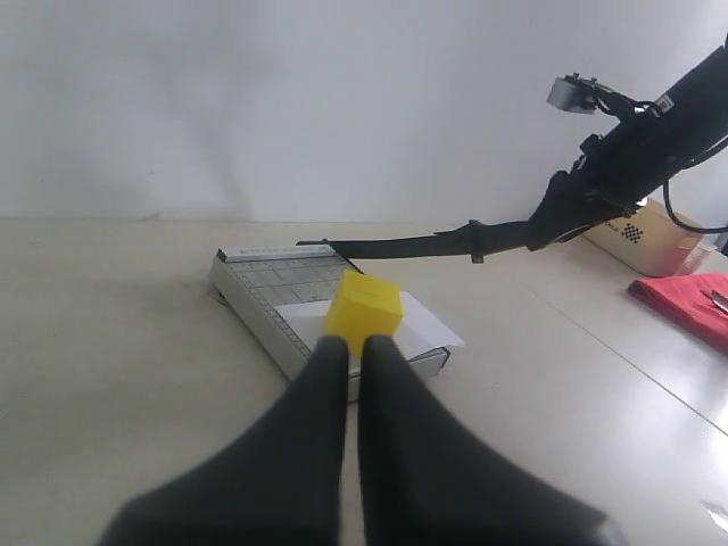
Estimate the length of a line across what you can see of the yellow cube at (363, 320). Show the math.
Real span: about 8.0 cm
Edge pixels: (351, 352), (379, 279)
Apparent span = sqrt((379 - 351)^2 + (352 - 279)^2) = 78 px
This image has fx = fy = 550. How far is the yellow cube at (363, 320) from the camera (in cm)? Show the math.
Depth = focal length * real span / apparent span = 550 * 8.0 / 78 = 56.4 cm
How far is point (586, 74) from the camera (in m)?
1.097
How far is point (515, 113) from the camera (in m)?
1.043
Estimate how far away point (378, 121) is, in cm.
84.5
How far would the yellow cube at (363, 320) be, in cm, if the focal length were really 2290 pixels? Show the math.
Depth = focal length * real span / apparent span = 2290 * 8.0 / 78 = 234.9 cm
